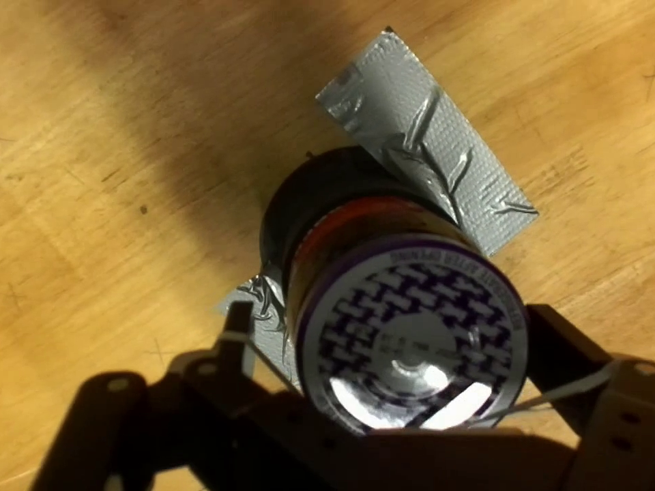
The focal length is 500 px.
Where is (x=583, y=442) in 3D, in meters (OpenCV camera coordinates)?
(0.043, 0.034, 0.088)

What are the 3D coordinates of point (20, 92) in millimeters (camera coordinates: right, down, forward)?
(-151, -76, 238)

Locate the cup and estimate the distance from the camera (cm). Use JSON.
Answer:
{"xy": [412, 320], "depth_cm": 14.5}

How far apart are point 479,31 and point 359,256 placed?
157mm

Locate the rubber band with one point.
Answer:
(568, 387)

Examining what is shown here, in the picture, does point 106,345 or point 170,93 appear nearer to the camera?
point 170,93

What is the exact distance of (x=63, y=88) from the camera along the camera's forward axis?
0.782ft

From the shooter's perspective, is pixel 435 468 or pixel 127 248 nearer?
pixel 435 468

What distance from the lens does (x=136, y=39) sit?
234mm

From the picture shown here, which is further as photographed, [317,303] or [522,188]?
[522,188]

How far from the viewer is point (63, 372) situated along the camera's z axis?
282 millimetres

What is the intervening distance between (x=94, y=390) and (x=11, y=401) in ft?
0.784

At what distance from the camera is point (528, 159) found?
262 mm

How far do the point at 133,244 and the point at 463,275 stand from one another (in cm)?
18.7

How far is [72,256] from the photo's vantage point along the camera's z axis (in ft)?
0.865

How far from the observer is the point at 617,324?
291mm

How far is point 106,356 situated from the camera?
281mm

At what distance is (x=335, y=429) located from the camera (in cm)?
8.8

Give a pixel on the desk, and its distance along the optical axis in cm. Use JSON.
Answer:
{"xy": [26, 170], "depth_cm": 24.9}

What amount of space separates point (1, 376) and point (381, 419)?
0.809ft
